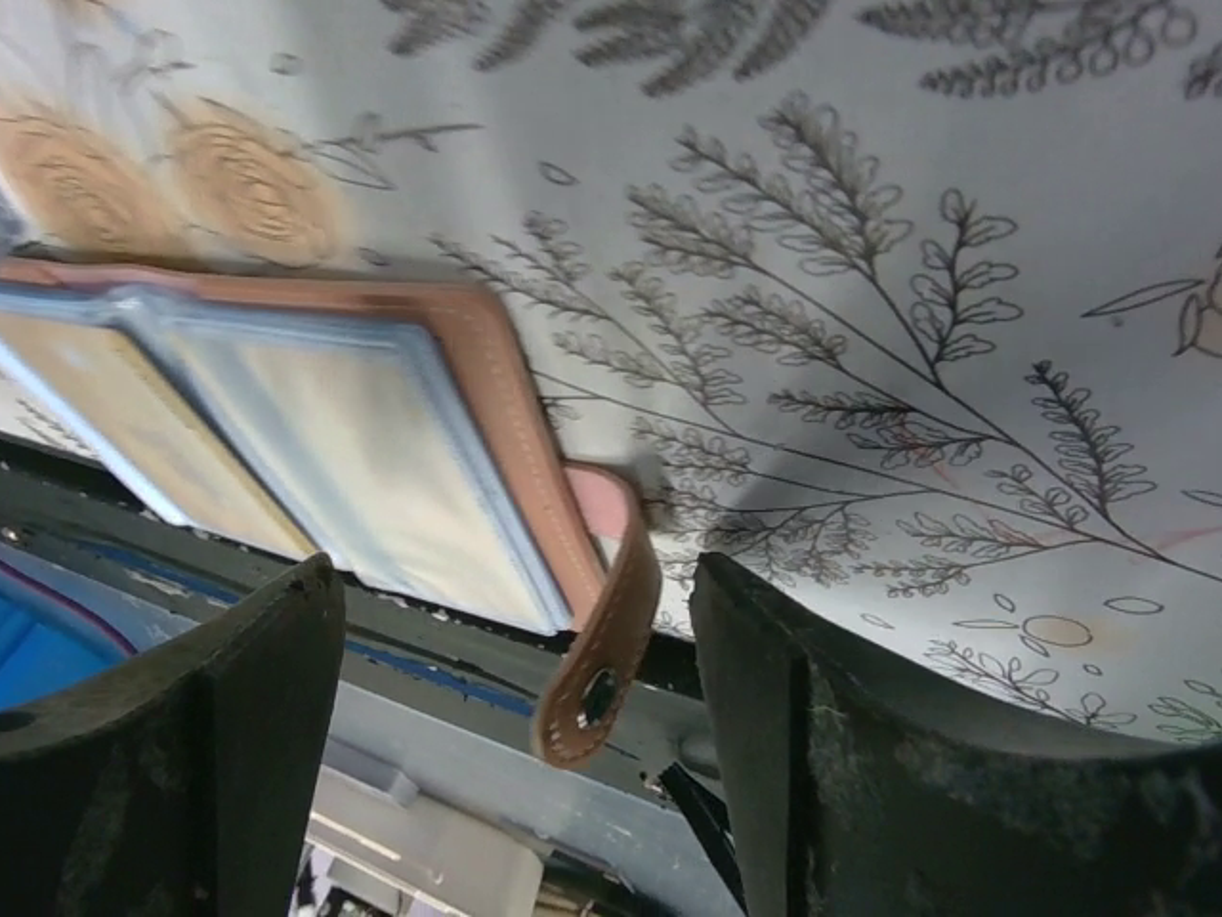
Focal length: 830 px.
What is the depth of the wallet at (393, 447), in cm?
15.4
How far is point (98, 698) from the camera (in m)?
0.08
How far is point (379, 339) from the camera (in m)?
0.13
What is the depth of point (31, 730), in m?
0.07
